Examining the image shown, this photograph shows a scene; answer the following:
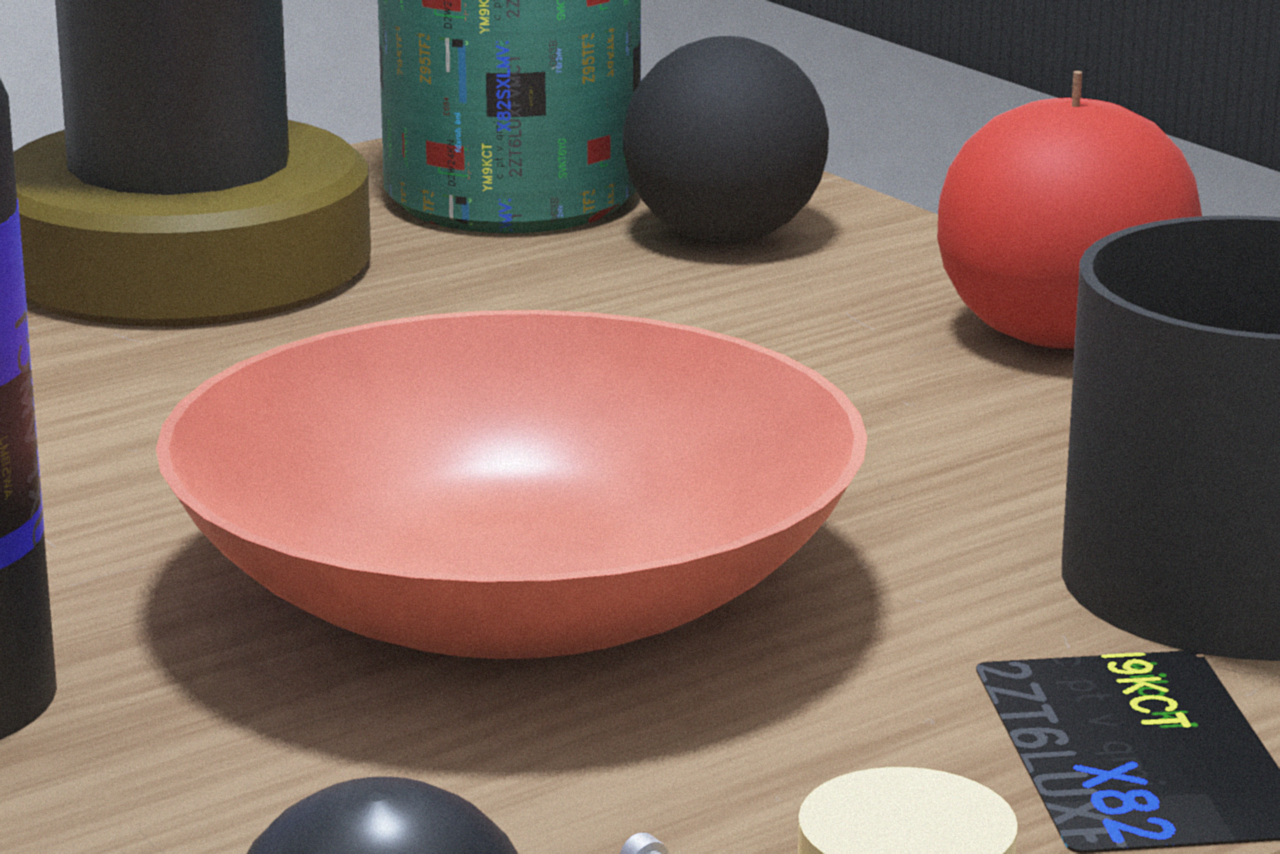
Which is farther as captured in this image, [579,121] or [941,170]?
[941,170]

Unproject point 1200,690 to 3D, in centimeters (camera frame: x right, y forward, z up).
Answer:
(12.7, 67.1, -6.0)

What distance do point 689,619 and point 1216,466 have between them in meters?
0.125

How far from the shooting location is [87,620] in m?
0.706

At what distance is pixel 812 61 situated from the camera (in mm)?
4481

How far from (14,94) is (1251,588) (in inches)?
149.96

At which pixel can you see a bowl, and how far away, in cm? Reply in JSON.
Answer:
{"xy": [512, 475], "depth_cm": 76.8}

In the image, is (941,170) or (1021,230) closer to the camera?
(1021,230)

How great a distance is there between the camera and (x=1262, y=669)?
2.241 feet

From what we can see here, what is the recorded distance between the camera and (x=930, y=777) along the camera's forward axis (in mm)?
588

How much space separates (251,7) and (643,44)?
3.712 metres

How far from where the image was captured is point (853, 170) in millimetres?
3969

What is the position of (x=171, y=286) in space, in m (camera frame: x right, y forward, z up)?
(-0.140, 0.884, 0.042)

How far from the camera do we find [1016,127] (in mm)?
853

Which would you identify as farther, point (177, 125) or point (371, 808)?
point (177, 125)

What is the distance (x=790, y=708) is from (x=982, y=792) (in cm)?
9.0

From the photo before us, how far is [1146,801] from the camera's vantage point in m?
0.624

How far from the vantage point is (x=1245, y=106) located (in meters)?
3.992
